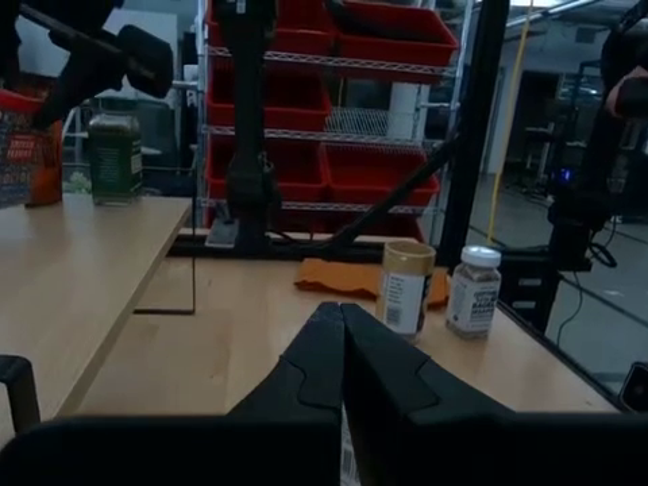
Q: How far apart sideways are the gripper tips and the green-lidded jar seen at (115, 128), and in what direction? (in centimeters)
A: left by 19.5
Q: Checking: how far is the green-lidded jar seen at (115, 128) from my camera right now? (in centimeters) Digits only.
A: 42.7
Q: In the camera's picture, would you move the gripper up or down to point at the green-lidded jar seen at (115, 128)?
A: up
